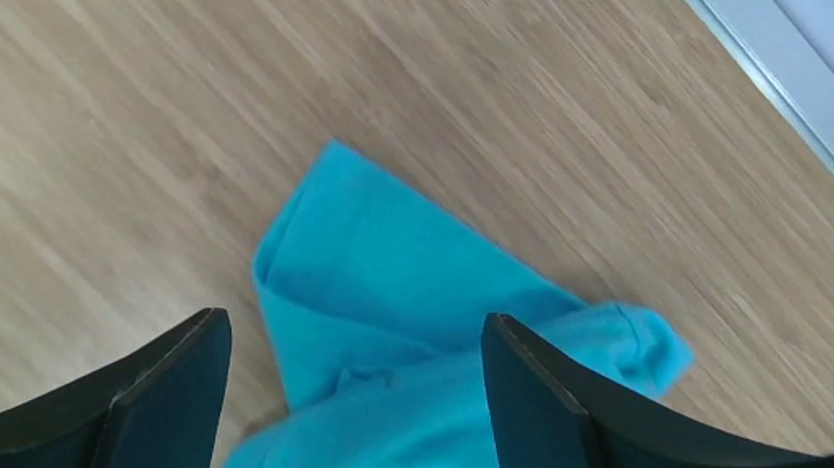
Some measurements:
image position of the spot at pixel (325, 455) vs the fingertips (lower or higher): lower
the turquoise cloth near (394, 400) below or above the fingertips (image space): below
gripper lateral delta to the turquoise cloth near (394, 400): 0.012 m to the right
